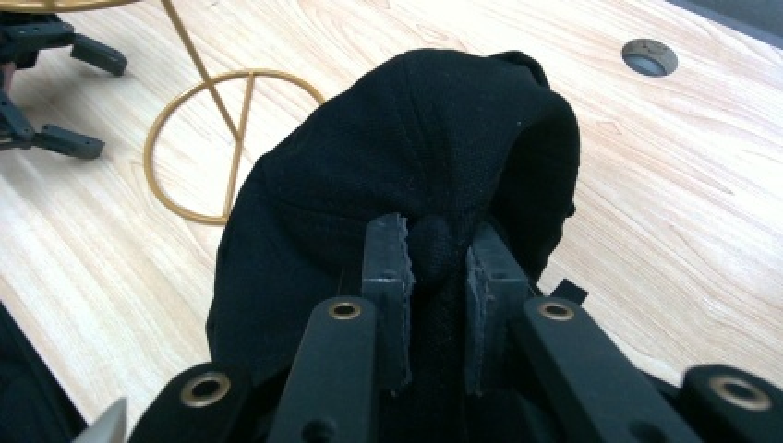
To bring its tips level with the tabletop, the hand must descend 16.5cm.
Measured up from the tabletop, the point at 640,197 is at 0.0cm.
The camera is 26.9cm above the tabletop.
